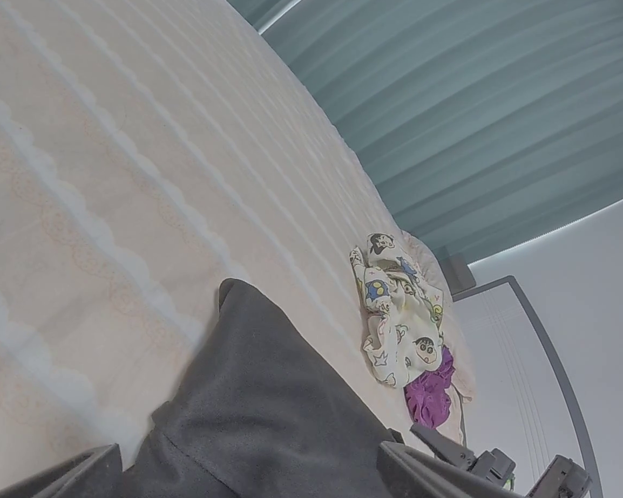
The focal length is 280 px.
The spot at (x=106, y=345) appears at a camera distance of 108 mm.
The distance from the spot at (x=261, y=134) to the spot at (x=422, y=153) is 1356 mm.
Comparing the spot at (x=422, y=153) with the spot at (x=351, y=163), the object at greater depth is the spot at (x=422, y=153).
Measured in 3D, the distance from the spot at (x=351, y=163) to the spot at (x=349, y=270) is 714 mm.
